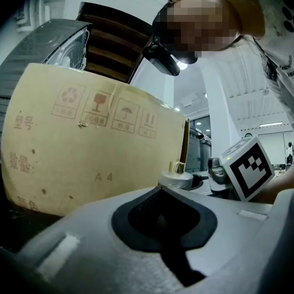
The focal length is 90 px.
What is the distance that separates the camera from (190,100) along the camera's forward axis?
17.320 ft

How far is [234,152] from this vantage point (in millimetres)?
81

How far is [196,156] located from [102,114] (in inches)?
37.26

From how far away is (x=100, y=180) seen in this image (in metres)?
0.163

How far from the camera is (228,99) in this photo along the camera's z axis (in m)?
1.642

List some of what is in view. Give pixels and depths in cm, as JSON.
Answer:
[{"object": "big cardboard box", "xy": [88, 154], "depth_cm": 14.9}, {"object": "bottle", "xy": [175, 177], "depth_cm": 13.4}]

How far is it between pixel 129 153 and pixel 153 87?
77.2 centimetres

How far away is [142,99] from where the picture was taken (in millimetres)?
195

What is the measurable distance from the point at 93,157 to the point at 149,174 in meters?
0.136

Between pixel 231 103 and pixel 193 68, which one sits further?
pixel 193 68

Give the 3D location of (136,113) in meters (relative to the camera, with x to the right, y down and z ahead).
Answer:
(-0.024, -0.075, 0.192)

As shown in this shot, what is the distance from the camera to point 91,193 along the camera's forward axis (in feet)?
0.504

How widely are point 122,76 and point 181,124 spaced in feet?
5.377

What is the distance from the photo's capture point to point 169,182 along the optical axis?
0.435 feet

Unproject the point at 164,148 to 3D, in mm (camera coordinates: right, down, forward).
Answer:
(50, 4, 246)

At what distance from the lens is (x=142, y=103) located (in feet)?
0.641

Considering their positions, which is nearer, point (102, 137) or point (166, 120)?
point (102, 137)

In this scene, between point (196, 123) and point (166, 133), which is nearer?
point (166, 133)
